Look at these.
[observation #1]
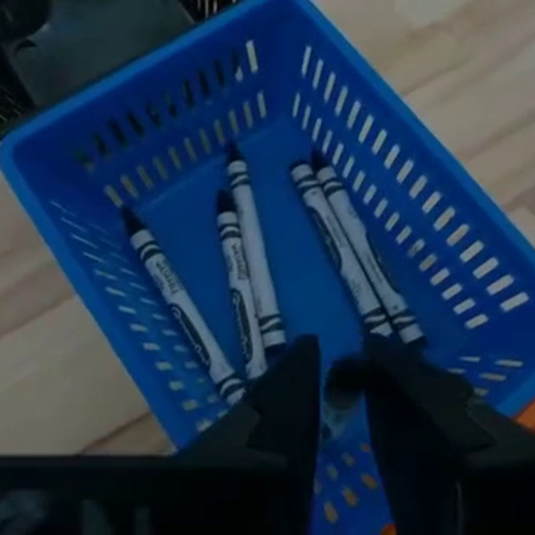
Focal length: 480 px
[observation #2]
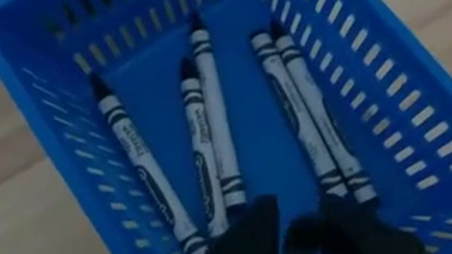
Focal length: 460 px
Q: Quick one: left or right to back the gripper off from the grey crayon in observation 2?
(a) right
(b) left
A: b
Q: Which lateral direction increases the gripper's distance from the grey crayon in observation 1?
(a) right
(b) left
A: b
